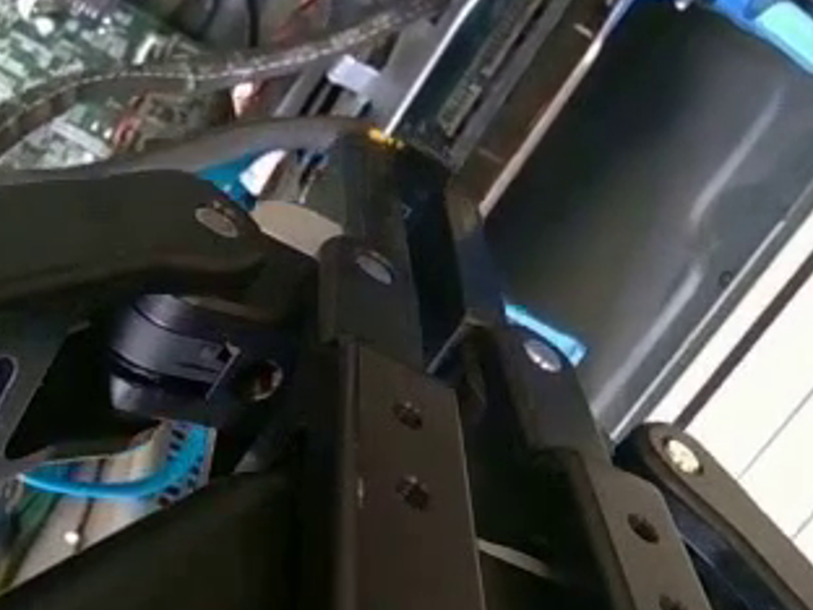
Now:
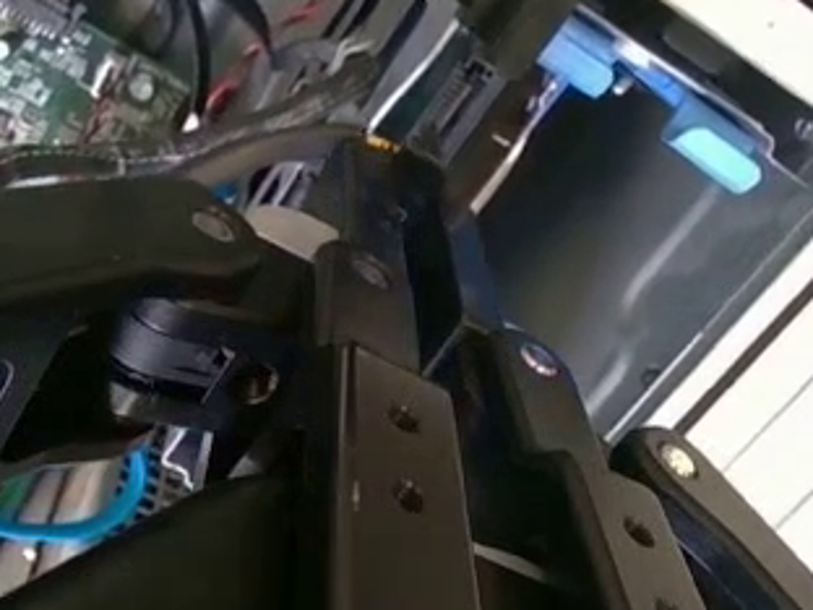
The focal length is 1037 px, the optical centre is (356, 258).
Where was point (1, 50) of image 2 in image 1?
[44, 27]
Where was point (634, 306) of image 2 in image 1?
[701, 222]
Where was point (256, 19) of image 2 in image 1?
out of view
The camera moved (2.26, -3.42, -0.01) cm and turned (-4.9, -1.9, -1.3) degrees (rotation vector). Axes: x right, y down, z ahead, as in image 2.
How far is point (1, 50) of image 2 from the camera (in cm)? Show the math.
In image 1: (44, 27)
Lens distortion: small
Without the rotation = (44, 27) rotated by (4.9, 1.9, 1.3) degrees = (81, -72)
Shift in y = -72 - 50 = -122 px
Pixels from centre = -72 - 258 = -330 px
Depth = (focal length * move down - pixels from centre * move ahead) / shift = (1037 * (-3.42) - (-330) * (-0.01)) / (-122) = (-3546.54 - 3.3) / (-122) = -3549.84 / (-122) = 29.1 cm
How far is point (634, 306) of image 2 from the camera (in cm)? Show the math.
In image 1: (701, 222)
Lens distortion: small
Without the rotation = (701, 222) rotated by (4.9, 1.9, 1.3) degrees = (744, 140)
Shift in y = 140 - 306 = -166 px
Pixels from centre = 140 - 258 = -118 px
Depth = (focal length * move down - pixels from centre * move ahead) / shift = (1037 * (-3.42) - (-118) * (-0.01)) / (-166) = (-3546.54 - 1.18) / (-166) = -3547.72 / (-166) = 21.4 cm
